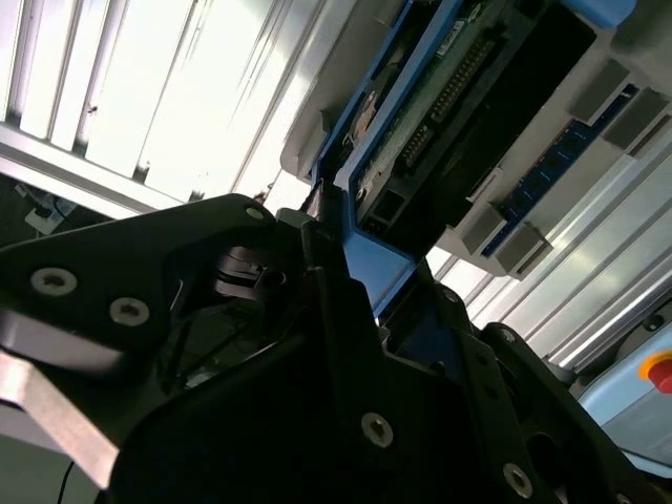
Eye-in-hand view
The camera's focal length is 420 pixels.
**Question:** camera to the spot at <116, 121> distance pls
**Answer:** 26.7 cm.

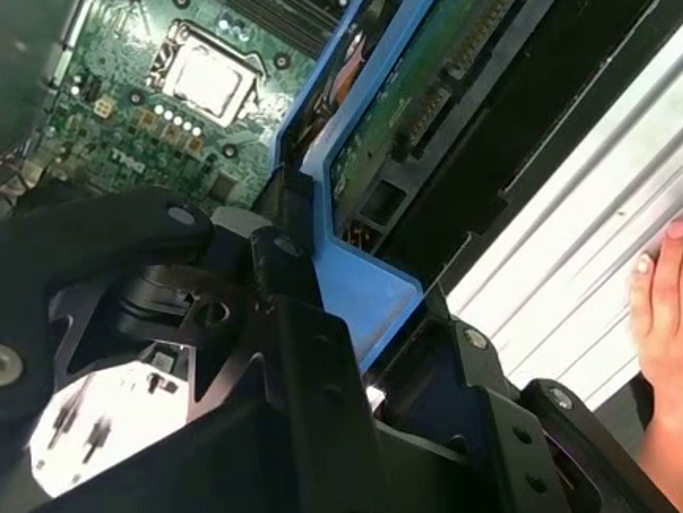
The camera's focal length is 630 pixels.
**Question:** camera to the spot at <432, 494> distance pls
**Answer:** 8.6 cm.

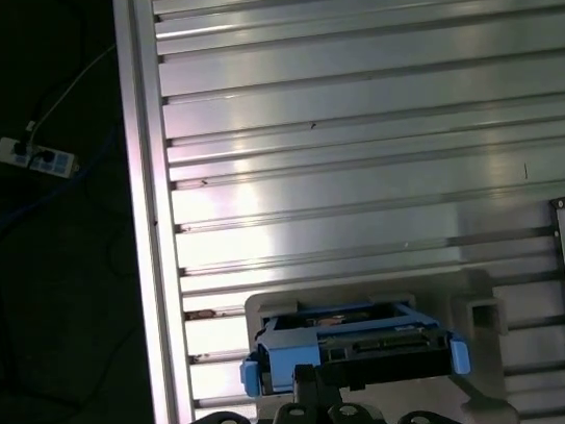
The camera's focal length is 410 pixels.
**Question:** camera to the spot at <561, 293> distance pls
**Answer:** 35.6 cm.

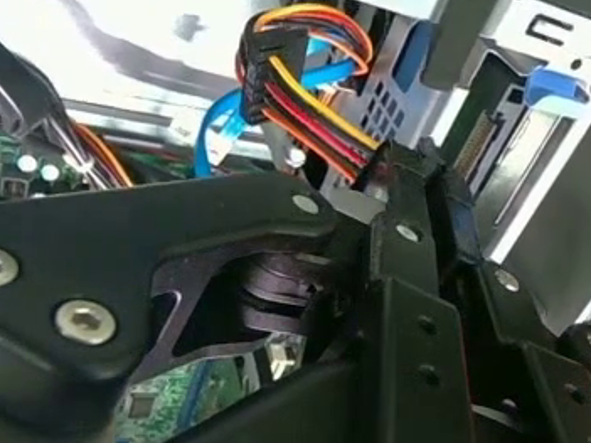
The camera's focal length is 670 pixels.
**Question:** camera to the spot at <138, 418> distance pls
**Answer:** 44.3 cm.

